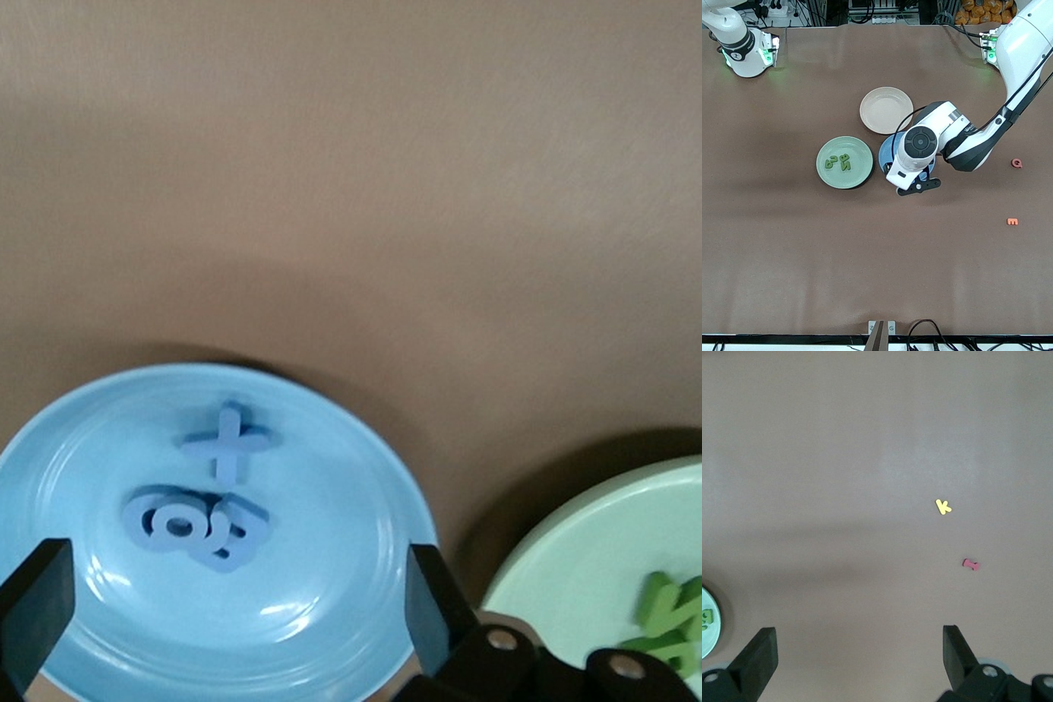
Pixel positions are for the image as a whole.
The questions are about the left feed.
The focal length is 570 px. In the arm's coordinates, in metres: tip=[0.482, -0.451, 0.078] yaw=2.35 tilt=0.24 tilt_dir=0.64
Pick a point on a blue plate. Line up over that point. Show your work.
Blue plate: at (99, 483)
Going straight down, the gripper lands at: (257, 450)
Gap right in the picture: about -0.071 m
Gap up in the picture: about -0.021 m
Picture right, in the arm's axes = (cos(yaw), sin(yaw)) = (cos(2.35), sin(2.35)) = (-0.703, 0.711)
Picture up, in the arm's axes = (-sin(yaw), cos(yaw)) = (-0.711, -0.703)
Move = gap right * picture right + gap up * picture up = -0.071 * (-0.703, 0.711) + (-0.021) * (-0.711, -0.703) = (0.065, -0.036) m
Goal = tip + move = (0.482, -0.451) + (0.065, -0.036) = (0.547, -0.487) m
Distance to move = sqrt(0.065^2 + (-0.036)^2) = 0.074 m
Lined up before moving (within 0.02 m)? 0.074 >= 0.02, so no
